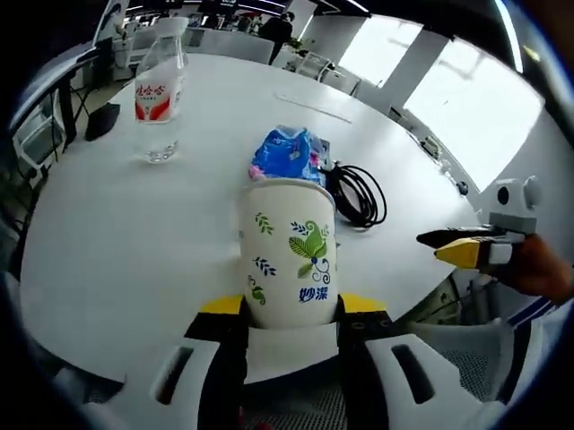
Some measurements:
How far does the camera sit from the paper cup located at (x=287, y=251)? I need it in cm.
About 9.1 cm from the camera.
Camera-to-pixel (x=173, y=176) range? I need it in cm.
18.9 cm.
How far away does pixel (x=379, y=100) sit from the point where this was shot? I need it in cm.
Maybe 140.4 cm.
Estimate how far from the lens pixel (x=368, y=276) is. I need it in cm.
That's 21.7 cm.
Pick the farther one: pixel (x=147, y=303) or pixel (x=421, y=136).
Pixel (x=421, y=136) is further.
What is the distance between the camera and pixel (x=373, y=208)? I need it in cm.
Looks like 28.8 cm.
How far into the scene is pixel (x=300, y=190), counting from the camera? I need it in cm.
I'd say 10.5 cm.
